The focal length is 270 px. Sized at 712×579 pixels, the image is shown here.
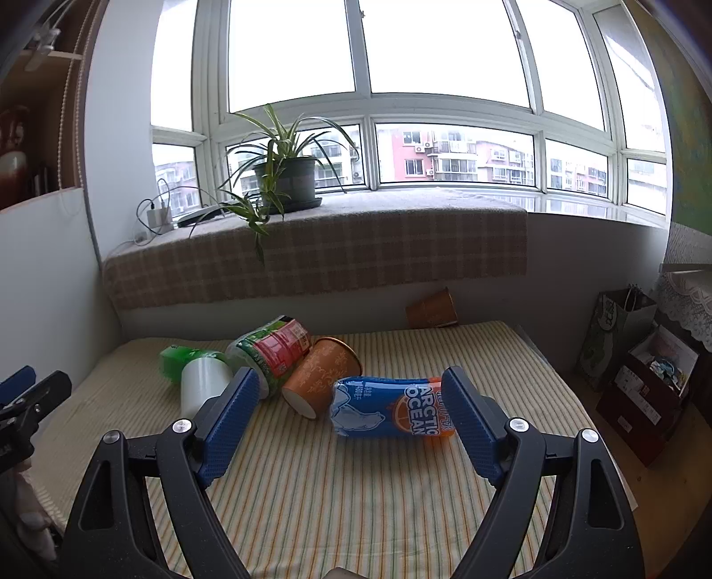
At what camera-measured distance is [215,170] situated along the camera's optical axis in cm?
103.6

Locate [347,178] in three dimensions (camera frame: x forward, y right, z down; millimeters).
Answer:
(1131, -13, -519)

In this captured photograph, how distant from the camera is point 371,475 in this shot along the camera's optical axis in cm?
22.6

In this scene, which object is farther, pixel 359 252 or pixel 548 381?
pixel 359 252

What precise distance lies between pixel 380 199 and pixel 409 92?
83.0 cm

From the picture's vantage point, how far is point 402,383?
0.261 metres

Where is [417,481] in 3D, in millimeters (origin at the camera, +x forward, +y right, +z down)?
(211, 63, 175)

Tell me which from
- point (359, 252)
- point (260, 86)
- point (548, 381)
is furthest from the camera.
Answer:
point (260, 86)

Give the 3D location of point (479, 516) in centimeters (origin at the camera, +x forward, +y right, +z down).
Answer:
(16.2, 11.3, 19.4)

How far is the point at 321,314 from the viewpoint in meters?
0.503

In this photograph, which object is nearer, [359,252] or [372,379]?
[372,379]

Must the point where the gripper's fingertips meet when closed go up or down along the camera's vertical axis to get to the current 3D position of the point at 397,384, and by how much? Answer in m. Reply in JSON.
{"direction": "down", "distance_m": 0.050}

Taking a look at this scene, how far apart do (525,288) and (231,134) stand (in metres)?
1.240

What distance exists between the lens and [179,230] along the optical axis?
597mm

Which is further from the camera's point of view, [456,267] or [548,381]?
[456,267]

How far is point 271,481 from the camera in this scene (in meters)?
0.221

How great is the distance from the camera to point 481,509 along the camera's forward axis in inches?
6.62

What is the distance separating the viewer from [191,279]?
0.474 m

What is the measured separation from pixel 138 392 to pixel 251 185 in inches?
41.65

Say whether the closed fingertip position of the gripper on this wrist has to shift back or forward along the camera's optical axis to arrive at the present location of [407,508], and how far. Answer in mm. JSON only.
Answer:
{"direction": "forward", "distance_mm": 56}

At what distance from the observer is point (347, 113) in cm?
97.2

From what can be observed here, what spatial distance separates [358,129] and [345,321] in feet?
3.040

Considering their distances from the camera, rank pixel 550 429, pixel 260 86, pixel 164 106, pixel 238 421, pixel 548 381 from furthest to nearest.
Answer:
pixel 260 86, pixel 164 106, pixel 548 381, pixel 550 429, pixel 238 421

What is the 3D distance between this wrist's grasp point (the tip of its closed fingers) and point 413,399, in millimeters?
141

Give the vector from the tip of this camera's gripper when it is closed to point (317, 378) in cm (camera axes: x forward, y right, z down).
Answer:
(16.1, -3.7, 5.3)

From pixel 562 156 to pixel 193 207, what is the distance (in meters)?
1.860

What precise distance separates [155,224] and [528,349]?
3.001ft
